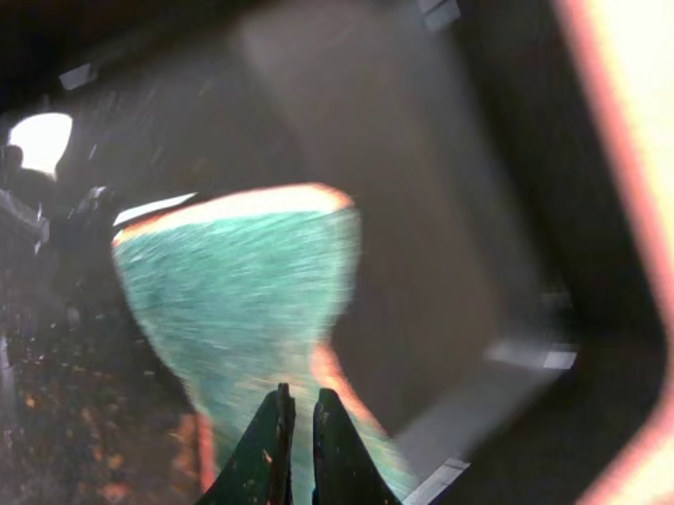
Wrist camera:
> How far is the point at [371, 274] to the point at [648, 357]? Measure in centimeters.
They're about 10.1 cm apart.
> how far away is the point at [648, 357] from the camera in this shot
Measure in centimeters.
It's 16.4 cm away.
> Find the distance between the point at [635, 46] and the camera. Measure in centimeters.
The depth is 21.2 cm.
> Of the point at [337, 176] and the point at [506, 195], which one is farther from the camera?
I think the point at [506, 195].
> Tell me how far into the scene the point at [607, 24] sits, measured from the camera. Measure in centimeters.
Maybe 20.4 cm.
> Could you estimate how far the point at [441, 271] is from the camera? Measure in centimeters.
16.5 cm.
